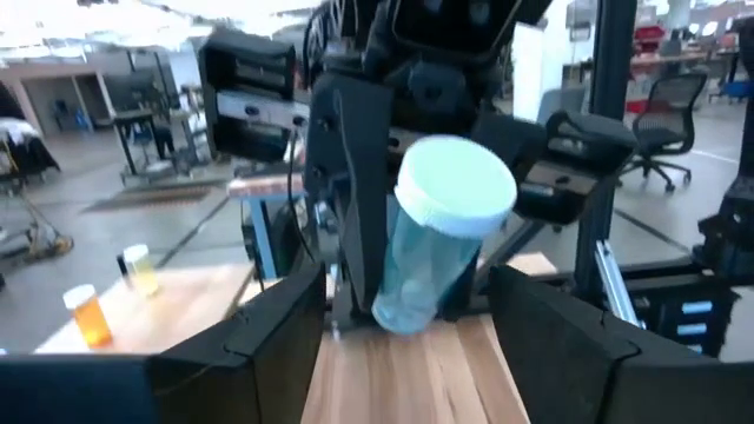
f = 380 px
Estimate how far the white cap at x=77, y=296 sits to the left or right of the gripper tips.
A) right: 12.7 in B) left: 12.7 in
B
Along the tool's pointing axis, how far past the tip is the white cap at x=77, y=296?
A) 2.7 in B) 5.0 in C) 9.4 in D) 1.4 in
C
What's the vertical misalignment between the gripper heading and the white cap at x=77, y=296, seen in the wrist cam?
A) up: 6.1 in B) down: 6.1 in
B
